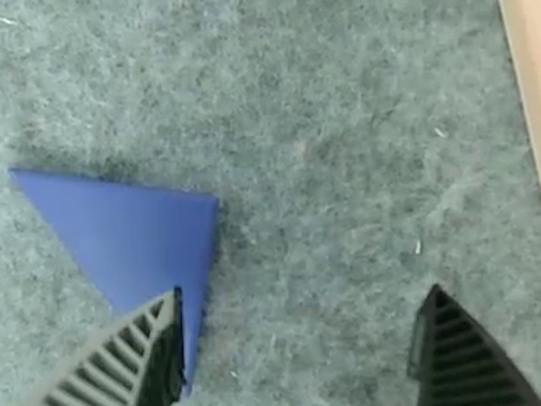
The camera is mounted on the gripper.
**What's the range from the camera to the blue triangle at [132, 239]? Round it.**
roughly 14 cm

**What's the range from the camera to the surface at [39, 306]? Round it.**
roughly 15 cm

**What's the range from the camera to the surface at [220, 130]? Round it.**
roughly 15 cm

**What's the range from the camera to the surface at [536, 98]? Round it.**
roughly 16 cm

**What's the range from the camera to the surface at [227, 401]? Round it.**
roughly 16 cm

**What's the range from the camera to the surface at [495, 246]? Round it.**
roughly 16 cm

